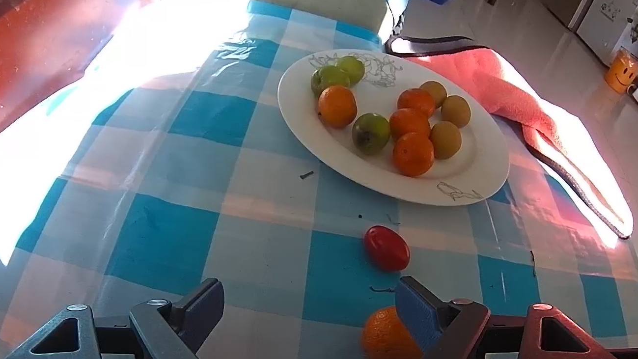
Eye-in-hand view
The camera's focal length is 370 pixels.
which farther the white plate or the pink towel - the pink towel
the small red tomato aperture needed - 2.2 cm
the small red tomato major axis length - 3.1 cm
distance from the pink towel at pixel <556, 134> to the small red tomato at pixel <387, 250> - 24.5 cm
